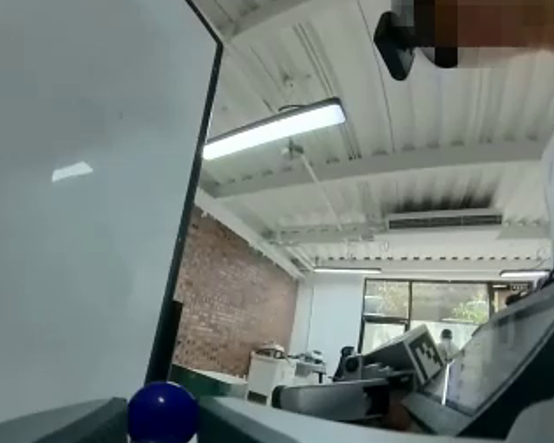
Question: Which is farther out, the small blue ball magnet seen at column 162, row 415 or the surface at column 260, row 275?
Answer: surface at column 260, row 275

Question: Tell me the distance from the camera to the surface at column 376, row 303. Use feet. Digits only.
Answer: 20.0

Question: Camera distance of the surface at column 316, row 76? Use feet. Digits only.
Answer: 7.9

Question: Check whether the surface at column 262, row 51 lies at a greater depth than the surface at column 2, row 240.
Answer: yep

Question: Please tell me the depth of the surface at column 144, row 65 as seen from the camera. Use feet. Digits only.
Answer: 1.3

